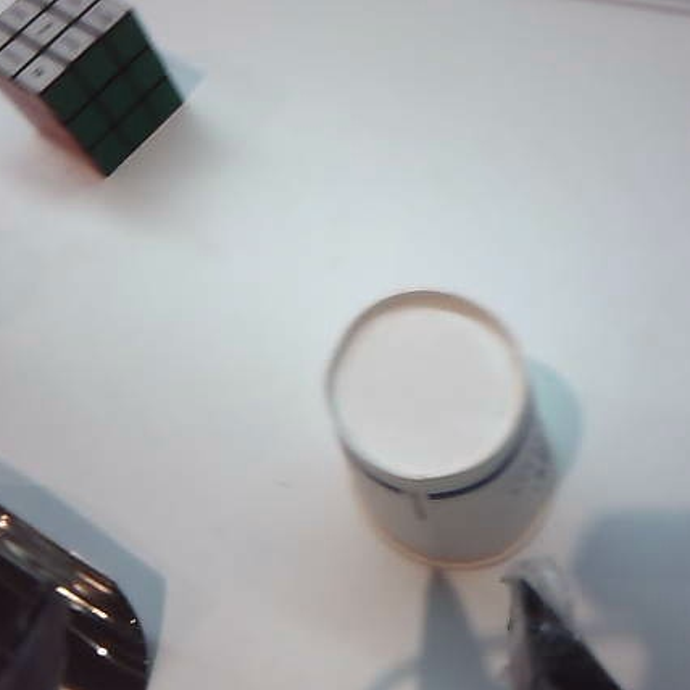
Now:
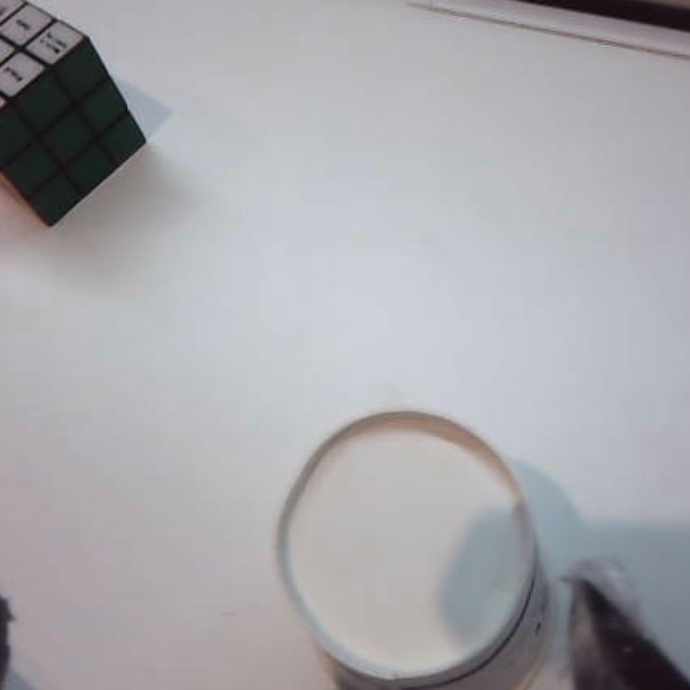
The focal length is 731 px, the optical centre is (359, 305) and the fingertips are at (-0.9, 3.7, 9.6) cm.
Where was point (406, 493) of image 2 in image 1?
[425, 352]
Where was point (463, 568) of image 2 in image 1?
[471, 404]
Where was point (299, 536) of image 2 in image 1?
[343, 385]
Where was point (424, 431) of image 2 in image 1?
[438, 307]
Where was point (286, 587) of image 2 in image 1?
[334, 420]
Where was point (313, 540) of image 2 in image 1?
[356, 391]
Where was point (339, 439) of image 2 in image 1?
[370, 315]
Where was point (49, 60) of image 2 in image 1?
[100, 30]
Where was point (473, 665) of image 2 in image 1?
[480, 474]
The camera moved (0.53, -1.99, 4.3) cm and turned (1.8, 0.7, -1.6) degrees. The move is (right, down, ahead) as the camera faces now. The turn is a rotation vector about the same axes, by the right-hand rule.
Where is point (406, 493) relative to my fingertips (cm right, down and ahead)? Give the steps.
In image 1: (425, 352)
Lens distortion: small
Without the rotation = (425, 352) rotated by (-1.8, -0.7, 1.6) degrees = (415, 377)
Disparity in y = 377 - 493 = -116 px
Pixels from centre = 377 - 305 = 72 px
Depth = (focal length × move down - pixels from centre × move ahead) / disparity = (731 × (-1.99) - 72 × 4.3) / (-116) = (-1454.69 - 309.6) / (-116) = -1764.29 / (-116) = 15.2 cm
Right of the camera = (x - centre x) × depth / focal length = (406 - 359) × 15.2 / 731 = 1.0 cm
Down from the camera = (y - centre y) × depth / focal length = (493 - 305) × 15.2 / 731 = 3.9 cm
Offset = (right, down, depth) - fingertips = (1.0, 3.9, 15.2) - (-0.9, 3.7, 9.6) = (1.9, 0.2, 5.6) cm
If I closed now, would that point be between the fingertips? no
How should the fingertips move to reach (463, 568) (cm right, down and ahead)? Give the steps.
In image 1: (471, 404)
Lens distortion: small
Without the rotation = (471, 404) rotated by (-1.8, -0.7, 1.6) degrees = (459, 430)
Disparity in y = 430 - 568 = -138 px
Pixels from centre = 430 - 305 = 125 px
Depth = (focal length × move down - pixels from centre × move ahead) / disparity = (731 × (-1.99) - 125 × 4.3) / (-138) = (-1454.69 - 537.5) / (-138) = -1992.19 / (-138) = 14.4 cm
Right of the camera = (x - centre x) × depth / focal length = (463 - 359) × 14.4 / 731 = 2.0 cm
Down from the camera = (y - centre y) × depth / focal length = (568 - 305) × 14.4 / 731 = 5.2 cm
Offset = (right, down, depth) - fingertips = (2.0, 5.2, 14.4) - (-0.9, 3.7, 9.6) = (2.9, 1.5, 4.8) cm
If I closed now, would that point be between the fingertips? no
